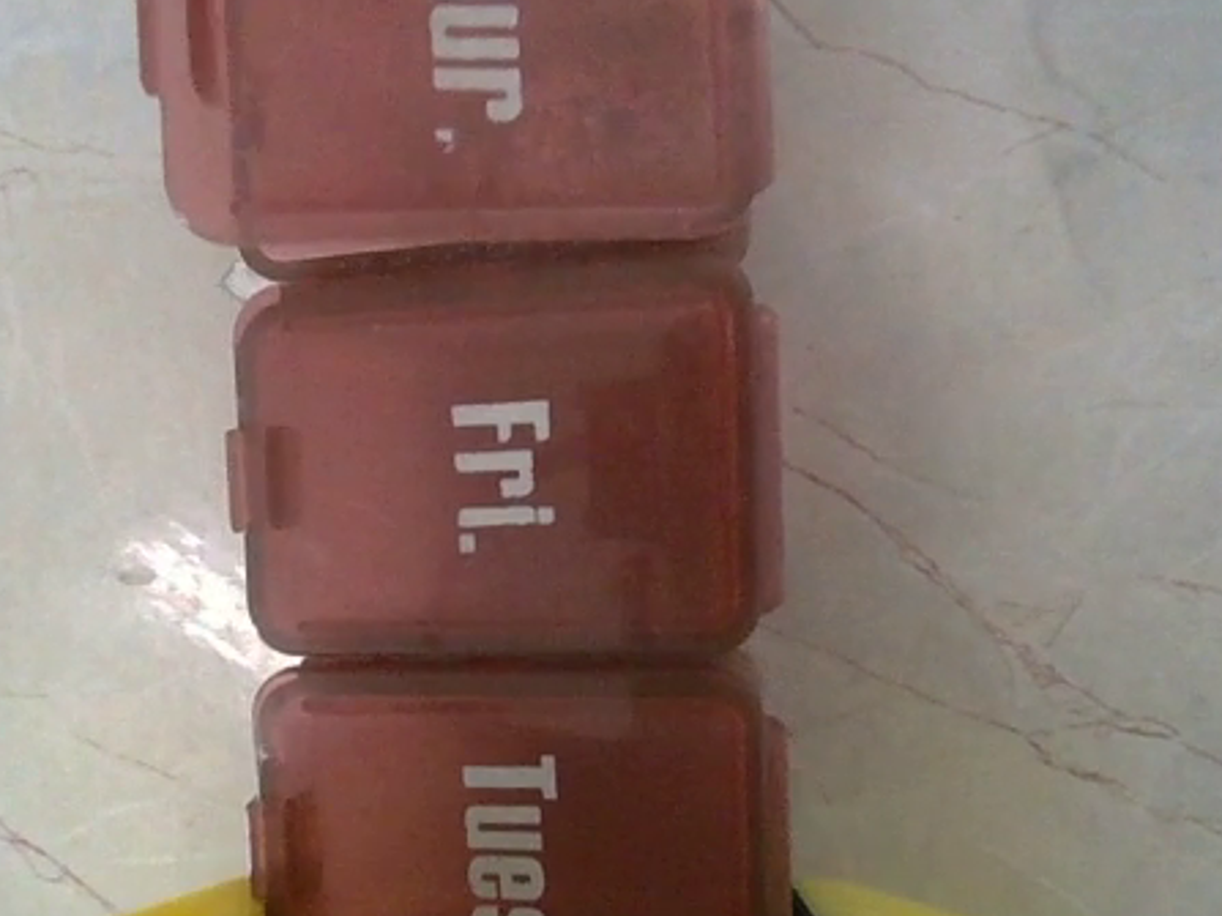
Teleop here, how wide is the pill box near column 490, row 458 so I can set the jaws?
28 millimetres
Can you estimate how long the pill box near column 490, row 458 is?
40 millimetres
